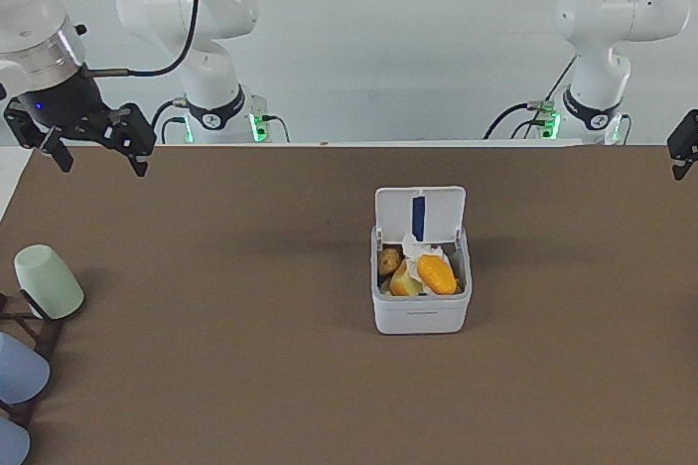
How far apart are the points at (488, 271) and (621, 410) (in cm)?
31.4
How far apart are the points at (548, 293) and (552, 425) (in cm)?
23.6
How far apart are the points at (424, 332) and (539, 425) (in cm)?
22.6
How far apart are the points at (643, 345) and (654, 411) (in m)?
0.114
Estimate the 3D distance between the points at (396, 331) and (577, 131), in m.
0.673
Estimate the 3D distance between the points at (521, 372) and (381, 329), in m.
0.231
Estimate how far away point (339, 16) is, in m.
1.690
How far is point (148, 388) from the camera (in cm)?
93.0
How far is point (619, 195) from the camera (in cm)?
117.9
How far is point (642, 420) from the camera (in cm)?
91.7
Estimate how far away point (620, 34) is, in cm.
113.9
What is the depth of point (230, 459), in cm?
87.2
